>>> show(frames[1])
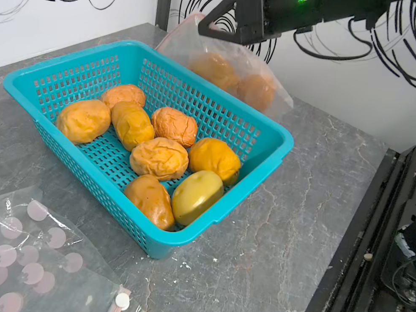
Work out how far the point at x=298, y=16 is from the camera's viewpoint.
37.0 cm

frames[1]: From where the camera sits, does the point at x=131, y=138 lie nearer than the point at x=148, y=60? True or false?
true

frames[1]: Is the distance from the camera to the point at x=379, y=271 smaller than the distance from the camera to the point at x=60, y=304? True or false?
false

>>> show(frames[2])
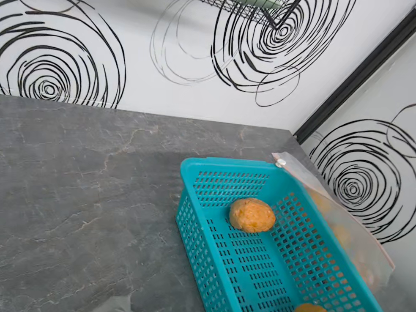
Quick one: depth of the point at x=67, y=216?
38.9 cm

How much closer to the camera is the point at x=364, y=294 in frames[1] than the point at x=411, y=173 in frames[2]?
39.6 cm

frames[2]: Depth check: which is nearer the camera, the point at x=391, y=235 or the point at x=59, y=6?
the point at x=59, y=6

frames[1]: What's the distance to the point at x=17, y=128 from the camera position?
44.0 cm

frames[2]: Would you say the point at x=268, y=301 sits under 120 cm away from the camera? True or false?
true

